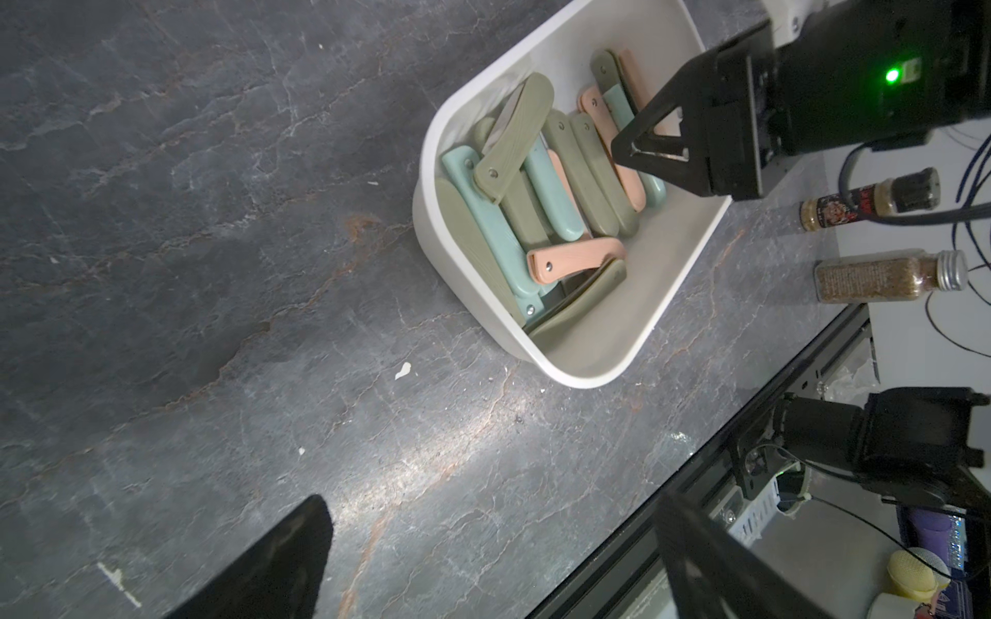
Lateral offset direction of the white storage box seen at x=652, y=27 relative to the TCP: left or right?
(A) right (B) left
A
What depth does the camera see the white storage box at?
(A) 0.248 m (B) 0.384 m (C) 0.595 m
A
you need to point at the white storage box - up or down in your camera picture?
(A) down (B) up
B
